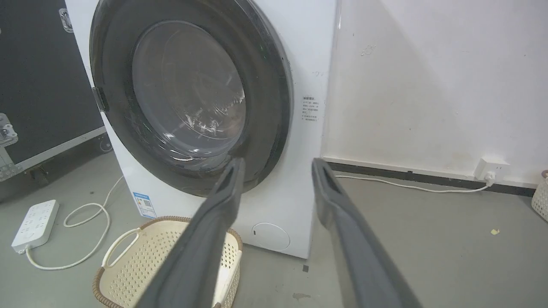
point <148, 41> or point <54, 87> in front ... point <148, 41>
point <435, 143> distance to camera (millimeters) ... 867
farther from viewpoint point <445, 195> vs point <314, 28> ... point <445, 195>
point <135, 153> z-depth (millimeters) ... 556
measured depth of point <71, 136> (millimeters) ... 1021
